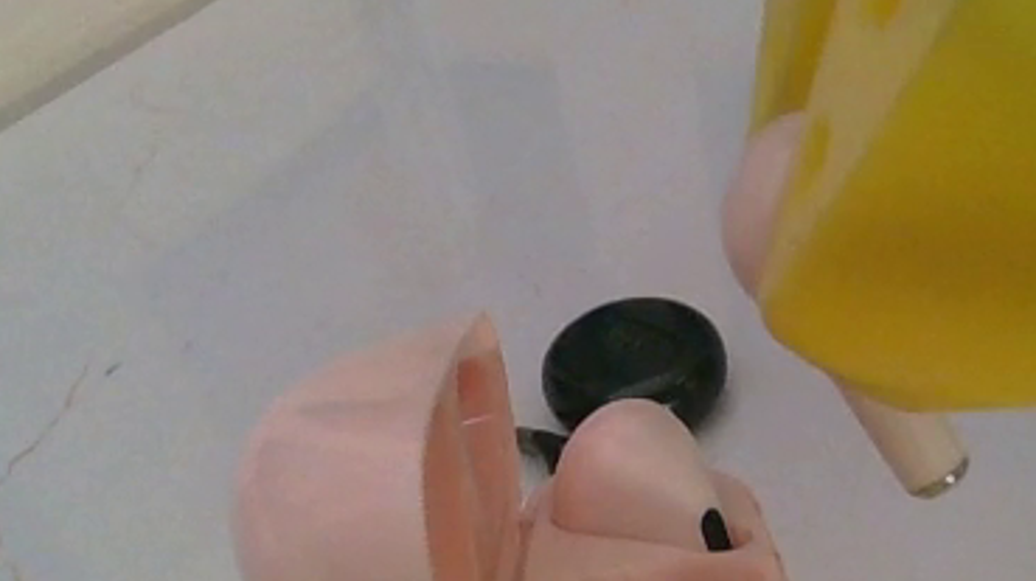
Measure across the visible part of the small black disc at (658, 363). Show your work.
Real span ~ 4.8 cm
Endpoints: (546, 361), (725, 365)
Apparent span = sqrt((725 - 546)**2 + (365 - 361)**2) = 179 px
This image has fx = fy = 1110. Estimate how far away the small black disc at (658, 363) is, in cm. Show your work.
Distance = focal length * real span / apparent span = 1110 * 4.8 / 179 = 29.8 cm
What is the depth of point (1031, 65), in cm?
4.3
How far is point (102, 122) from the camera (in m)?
0.527
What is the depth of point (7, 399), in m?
0.357
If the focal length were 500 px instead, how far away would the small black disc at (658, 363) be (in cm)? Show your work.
Distance = focal length * real span / apparent span = 500 * 4.8 / 179 = 13.4 cm
